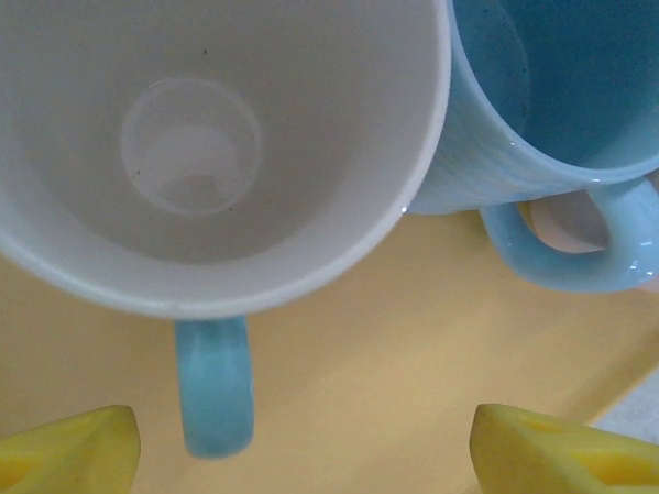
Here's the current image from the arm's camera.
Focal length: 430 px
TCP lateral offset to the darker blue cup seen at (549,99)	9.8 cm to the right.
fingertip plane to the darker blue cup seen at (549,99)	11.3 cm.
